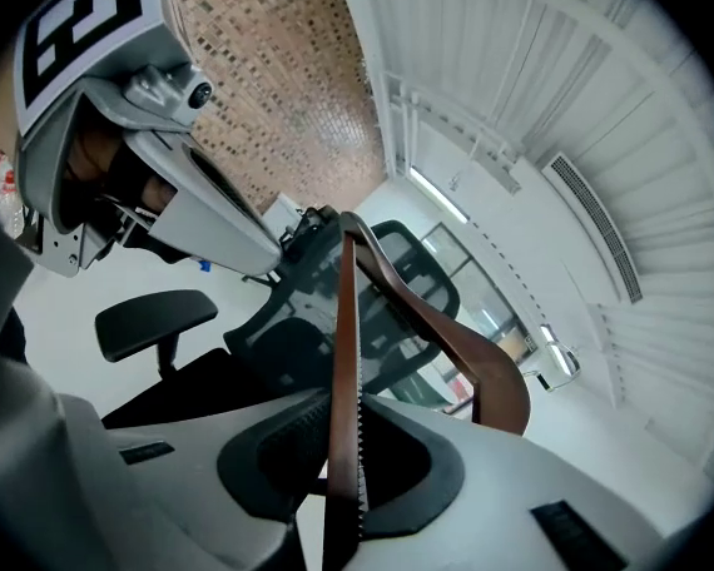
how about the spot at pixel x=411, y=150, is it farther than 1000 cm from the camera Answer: No
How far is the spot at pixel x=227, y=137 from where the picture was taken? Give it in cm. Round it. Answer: About 206 cm from the camera.
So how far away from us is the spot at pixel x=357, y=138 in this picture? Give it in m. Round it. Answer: 3.99 m or so.
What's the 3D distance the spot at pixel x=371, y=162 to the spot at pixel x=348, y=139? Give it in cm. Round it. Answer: About 145 cm, straight-line.
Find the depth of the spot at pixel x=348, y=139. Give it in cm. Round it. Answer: Maybe 385 cm.
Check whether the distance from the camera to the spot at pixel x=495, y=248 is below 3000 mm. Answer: No
